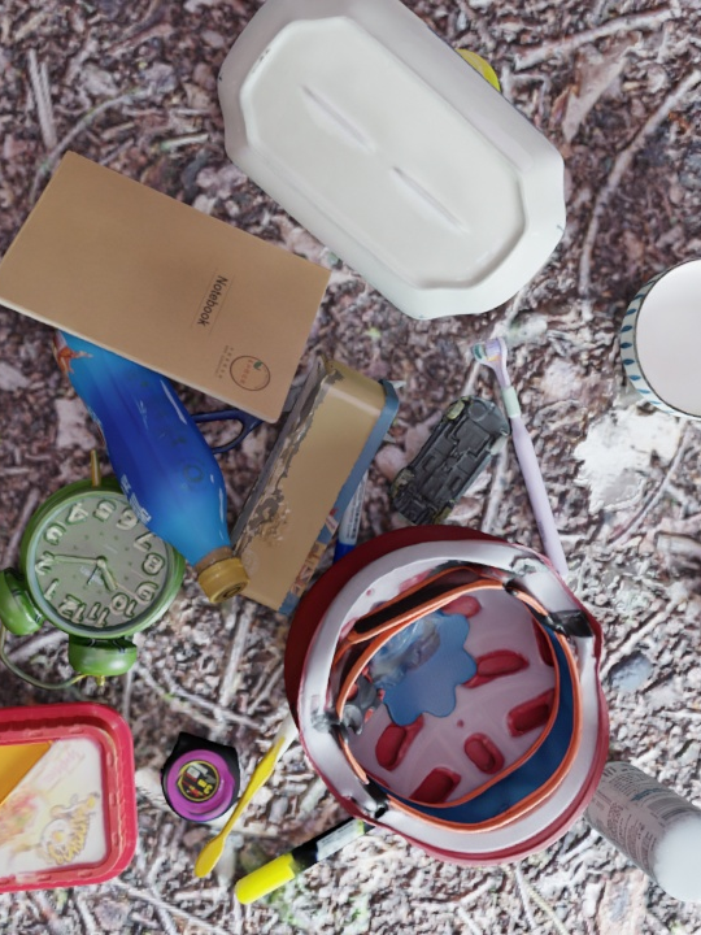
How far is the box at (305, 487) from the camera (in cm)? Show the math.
Opposite edges: (360, 372), (247, 598)
Actual span parallel to the image plane: about 17.2 cm
Span in pixels = sqrt((360 - 247)^2 + (598 - 372)^2) = 253 px
Focal length: about 1190 px
Depth = focal length * actual span / span in pixels = 1190 * 17.2 / 253 = 80.9 cm
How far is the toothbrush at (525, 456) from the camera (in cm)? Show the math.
Opposite edges: (486, 339), (568, 571)
Actual span parallel to the image plane: about 18.3 cm
Span in pixels = sqrt((568 - 486)^2 + (571 - 339)^2) = 246 px
Depth = focal length * actual span / span in pixels = 1190 * 18.3 / 246 = 88.5 cm
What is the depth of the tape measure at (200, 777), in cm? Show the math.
Opposite edges: (199, 736), (199, 823)
Actual span parallel to the image plane: about 6.2 cm
Span in pixels = 823 - 736 = 87 px
Depth = focal length * actual span / span in pixels = 1190 * 6.2 / 87 = 84.8 cm
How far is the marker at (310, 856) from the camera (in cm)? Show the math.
Opposite edges: (235, 897), (364, 821)
Actual span parallel to the image plane: about 11.0 cm
Span in pixels = sqrt((364 - 235)^2 + (897 - 821)^2) = 150 px
Depth = focal length * actual span / span in pixels = 1190 * 11.0 / 150 = 87.3 cm
